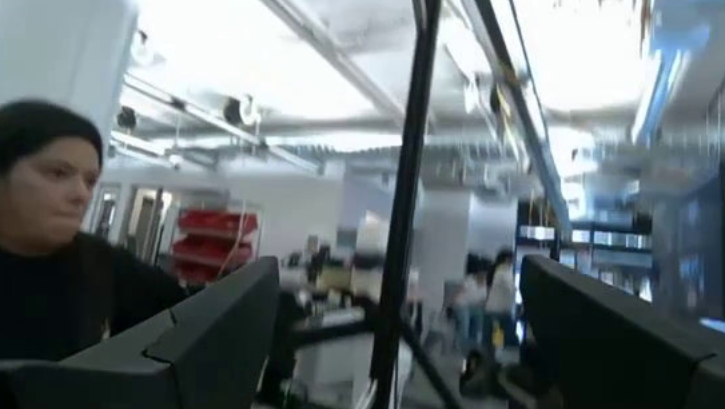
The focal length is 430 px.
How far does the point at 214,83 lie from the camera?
3.687 meters

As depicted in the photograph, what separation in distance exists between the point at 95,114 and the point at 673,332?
2.637 meters

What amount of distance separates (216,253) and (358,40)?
10.176ft

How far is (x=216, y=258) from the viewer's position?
481.9cm

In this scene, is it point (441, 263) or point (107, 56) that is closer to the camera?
point (107, 56)

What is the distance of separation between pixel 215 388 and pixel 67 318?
81.3 centimetres

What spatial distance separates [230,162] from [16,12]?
2897 millimetres

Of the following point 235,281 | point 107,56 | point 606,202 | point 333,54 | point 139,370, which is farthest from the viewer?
point 606,202

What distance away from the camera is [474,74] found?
280.1 cm

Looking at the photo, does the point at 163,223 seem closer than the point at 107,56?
No

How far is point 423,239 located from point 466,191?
65.3 centimetres

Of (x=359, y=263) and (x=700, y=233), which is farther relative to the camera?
(x=359, y=263)

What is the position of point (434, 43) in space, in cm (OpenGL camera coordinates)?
(12.9, 28.8, -76.4)

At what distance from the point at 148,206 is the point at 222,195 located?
94.9 centimetres

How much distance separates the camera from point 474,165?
4303mm

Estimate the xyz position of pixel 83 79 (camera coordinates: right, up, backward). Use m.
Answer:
(-1.411, 0.632, -2.153)

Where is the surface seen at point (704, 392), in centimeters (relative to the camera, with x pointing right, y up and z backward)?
(4.5, -2.5, -5.6)

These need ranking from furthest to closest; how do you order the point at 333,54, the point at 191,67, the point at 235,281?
the point at 191,67 > the point at 333,54 > the point at 235,281

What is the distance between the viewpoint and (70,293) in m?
0.737

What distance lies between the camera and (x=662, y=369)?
0.205 feet

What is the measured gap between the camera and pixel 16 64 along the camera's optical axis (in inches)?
80.70

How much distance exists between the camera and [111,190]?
5180mm

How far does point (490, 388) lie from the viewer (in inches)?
23.57
